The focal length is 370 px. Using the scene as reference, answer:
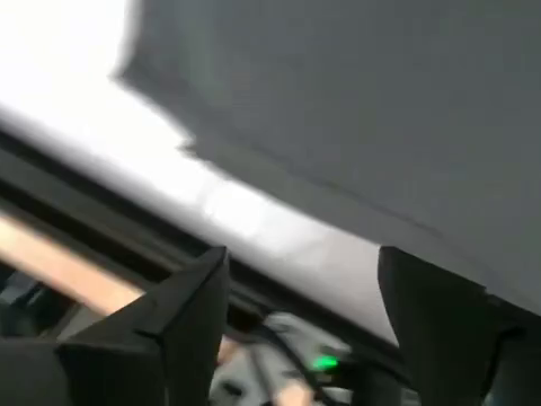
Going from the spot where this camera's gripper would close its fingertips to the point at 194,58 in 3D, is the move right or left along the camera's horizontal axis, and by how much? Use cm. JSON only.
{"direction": "left", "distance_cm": 4.4}

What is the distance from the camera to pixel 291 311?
237 mm

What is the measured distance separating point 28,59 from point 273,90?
13.3 centimetres

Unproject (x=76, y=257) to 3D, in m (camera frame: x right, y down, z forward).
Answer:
(-0.145, 0.041, 0.271)

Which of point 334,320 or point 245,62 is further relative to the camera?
point 334,320

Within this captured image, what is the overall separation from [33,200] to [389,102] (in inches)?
9.49

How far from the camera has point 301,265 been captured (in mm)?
227

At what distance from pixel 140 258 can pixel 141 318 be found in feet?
0.670

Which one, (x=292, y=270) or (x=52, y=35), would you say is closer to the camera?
(x=52, y=35)

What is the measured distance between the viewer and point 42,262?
325mm

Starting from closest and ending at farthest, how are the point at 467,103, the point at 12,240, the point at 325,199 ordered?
the point at 467,103
the point at 325,199
the point at 12,240

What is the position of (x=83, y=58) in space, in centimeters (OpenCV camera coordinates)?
(-9.2, -7.1, 17.9)

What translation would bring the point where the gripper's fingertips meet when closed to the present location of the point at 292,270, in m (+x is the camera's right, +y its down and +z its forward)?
(0.004, 0.023, 0.122)

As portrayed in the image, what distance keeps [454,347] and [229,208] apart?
15.8 cm

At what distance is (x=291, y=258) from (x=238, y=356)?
0.093 metres

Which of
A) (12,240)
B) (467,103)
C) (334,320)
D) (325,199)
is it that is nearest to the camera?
(467,103)

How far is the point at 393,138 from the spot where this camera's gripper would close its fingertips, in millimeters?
80

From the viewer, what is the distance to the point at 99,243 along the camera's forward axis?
25.8 centimetres

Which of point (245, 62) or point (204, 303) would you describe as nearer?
point (204, 303)

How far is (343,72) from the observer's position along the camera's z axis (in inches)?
5.78

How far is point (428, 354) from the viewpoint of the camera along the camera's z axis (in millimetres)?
79

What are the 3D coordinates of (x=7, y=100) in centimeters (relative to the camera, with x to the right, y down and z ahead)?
(-15.5, -6.0, 21.4)

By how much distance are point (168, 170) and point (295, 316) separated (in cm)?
12.2

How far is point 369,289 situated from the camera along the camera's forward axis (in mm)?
221

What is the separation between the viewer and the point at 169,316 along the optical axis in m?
0.065

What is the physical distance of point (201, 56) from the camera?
6.35 inches

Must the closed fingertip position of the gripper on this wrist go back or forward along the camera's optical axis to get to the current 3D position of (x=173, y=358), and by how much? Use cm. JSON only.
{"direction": "back", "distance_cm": 4.7}
